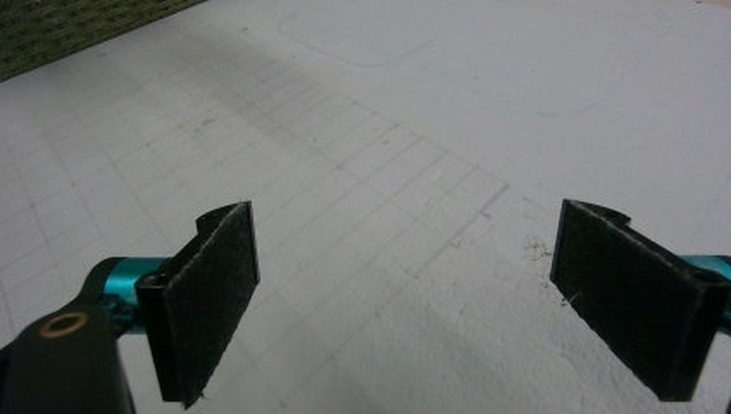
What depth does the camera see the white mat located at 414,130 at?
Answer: Around 22.7 centimeters.
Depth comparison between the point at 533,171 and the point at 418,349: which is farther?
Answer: The point at 533,171 lies farther out.
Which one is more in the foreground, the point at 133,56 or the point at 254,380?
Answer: That would be the point at 254,380.
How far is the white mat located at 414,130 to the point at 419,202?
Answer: Somewhere around 5.9 centimeters.
